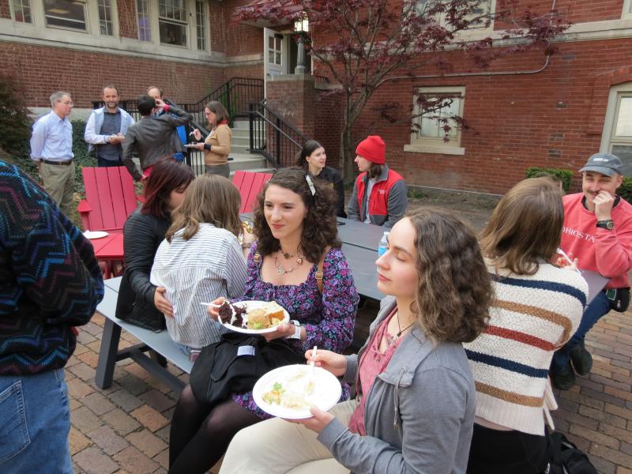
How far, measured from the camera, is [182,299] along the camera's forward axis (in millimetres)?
2238

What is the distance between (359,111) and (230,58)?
6803mm

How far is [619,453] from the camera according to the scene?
8.49 feet

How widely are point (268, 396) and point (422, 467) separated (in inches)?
22.6

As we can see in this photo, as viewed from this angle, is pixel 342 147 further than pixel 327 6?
Yes

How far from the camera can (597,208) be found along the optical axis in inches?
115

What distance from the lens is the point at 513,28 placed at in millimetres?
8844

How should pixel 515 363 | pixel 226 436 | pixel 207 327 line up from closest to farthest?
pixel 515 363 → pixel 226 436 → pixel 207 327

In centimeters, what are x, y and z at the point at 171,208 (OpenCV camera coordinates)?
(-92, -18, 282)

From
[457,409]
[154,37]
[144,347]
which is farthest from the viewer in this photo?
[154,37]

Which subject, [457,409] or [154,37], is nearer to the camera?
[457,409]

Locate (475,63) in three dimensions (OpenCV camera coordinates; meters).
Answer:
(3.27, -3.56, 9.05)

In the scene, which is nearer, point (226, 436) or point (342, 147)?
point (226, 436)

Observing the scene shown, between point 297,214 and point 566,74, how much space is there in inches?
336

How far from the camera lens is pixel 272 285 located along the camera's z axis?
2.30m

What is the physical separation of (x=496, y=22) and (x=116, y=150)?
7.78 meters

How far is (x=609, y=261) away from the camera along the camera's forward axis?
9.36 feet

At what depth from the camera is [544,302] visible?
1631 mm

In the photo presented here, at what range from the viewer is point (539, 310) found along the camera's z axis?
1.63 metres

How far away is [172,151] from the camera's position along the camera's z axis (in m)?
6.25

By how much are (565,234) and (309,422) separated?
2628mm

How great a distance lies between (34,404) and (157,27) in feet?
45.6

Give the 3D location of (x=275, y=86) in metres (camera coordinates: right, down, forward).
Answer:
(-0.98, -3.61, 10.57)
